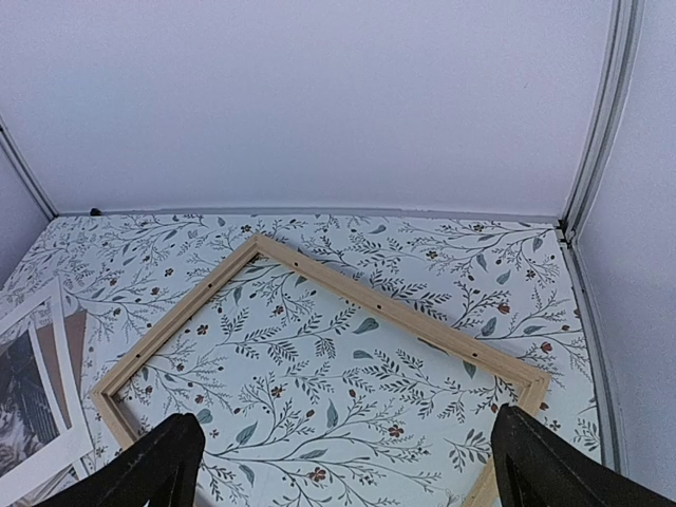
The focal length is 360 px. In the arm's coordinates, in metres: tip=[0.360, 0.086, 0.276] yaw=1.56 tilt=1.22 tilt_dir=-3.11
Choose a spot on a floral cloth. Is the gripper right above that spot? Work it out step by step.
Floral cloth: at (322, 406)
Where the gripper would land: (377, 504)
Offset right in the picture ≈ -0.052 m
Offset up in the picture ≈ 0.108 m
Picture right, in the arm's axes = (cos(yaw), sin(yaw)) = (cos(1.56), sin(1.56)) = (0.011, 1.000)
Picture up, in the arm's axes = (-sin(yaw), cos(yaw)) = (-1.000, 0.011)
Move = offset right × picture right + offset up × picture up = -0.052 × (0.011, 1.000) + 0.108 × (-1.000, 0.011) = (-0.109, -0.051) m
Target = tip + move = (0.360, 0.086) + (-0.109, -0.051) = (0.251, 0.035) m
Distance to move = √((-0.109)² + (-0.051)²) = 0.120 m
Lined up (within 0.02 m)? 0.120 ≥ 0.02, so no
